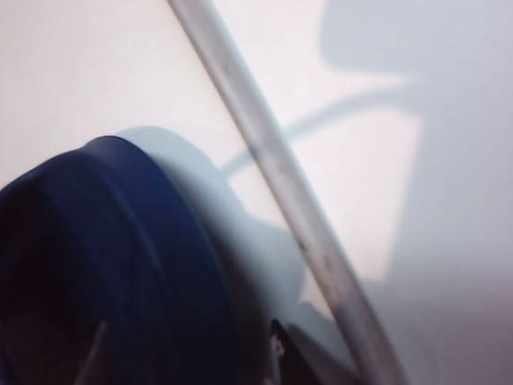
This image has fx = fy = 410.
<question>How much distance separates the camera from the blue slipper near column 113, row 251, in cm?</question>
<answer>~12.3 centimetres.</answer>
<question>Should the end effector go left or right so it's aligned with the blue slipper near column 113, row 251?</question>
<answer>Left.</answer>
